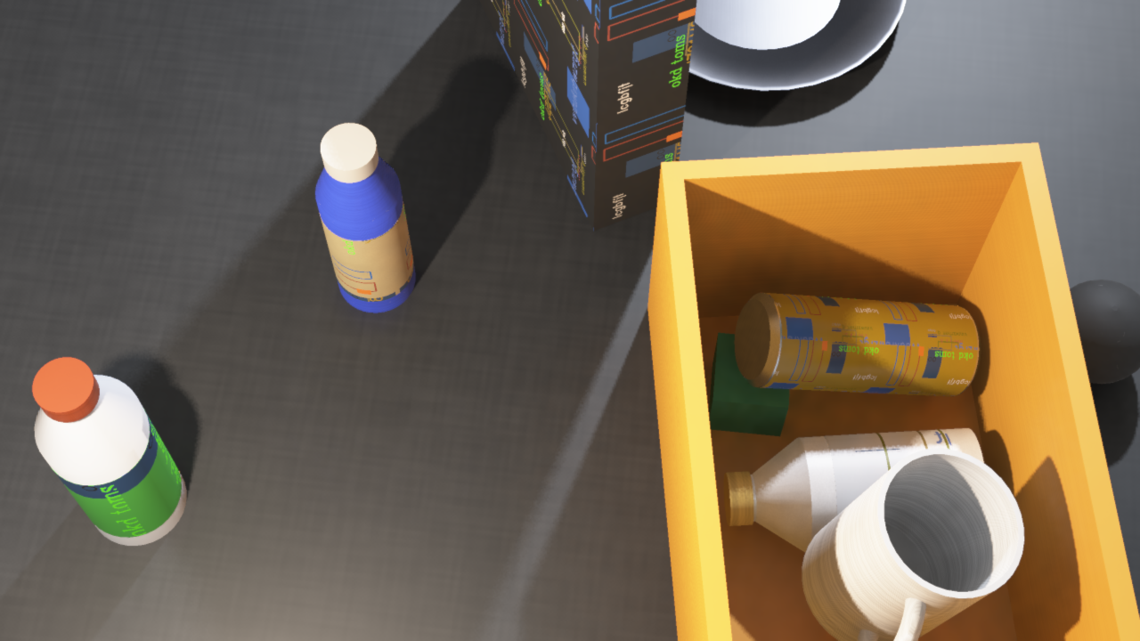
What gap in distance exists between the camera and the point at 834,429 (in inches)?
39.85

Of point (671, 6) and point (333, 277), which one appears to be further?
point (333, 277)

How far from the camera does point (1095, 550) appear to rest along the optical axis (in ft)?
2.674

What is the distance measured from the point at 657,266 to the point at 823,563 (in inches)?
7.59

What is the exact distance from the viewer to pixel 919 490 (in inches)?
34.64

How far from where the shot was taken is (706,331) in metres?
1.040

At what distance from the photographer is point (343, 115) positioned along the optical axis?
111.2 centimetres

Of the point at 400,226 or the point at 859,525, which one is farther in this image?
the point at 400,226

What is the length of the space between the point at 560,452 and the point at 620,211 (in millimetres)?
161

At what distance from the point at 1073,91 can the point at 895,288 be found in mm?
211

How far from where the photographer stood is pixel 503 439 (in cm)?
101.3

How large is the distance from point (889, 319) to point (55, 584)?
1.625ft

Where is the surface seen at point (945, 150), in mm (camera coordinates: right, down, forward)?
(198, -89, 902)

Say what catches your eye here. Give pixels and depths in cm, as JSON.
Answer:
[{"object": "ball", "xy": [1108, 328], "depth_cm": 97.9}, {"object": "bottle", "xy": [107, 452], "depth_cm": 87.6}]

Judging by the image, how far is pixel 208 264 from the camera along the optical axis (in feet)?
3.490

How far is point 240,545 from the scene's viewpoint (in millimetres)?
984

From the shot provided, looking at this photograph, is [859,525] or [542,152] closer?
[859,525]

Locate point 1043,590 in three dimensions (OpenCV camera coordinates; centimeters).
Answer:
(25.0, 14.3, 90.2)
